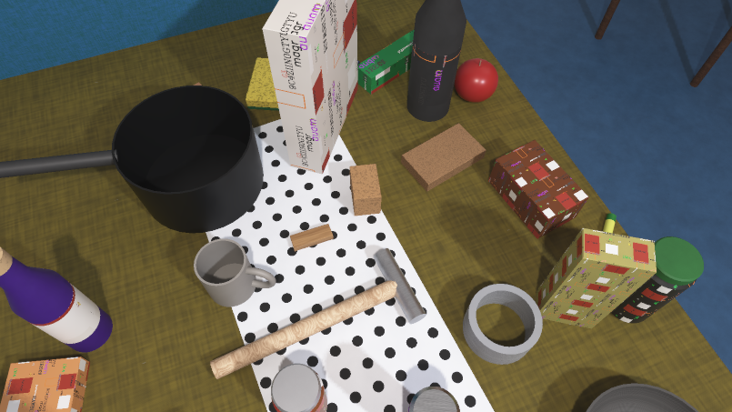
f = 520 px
Is point (237, 122) less than 20 inches away from where the picture was taken? (yes/no) No.
what depth is the pot near (174, 158) at
In inches, please. Round it. Don't use digits. Thirty-four inches.
Distance of the pot near (174, 158) relative to the box near (595, 276), in inches? Round it. Don't use digits. Twenty-six inches.
Point (374, 183) further away than point (686, 275)? (yes/no) Yes.
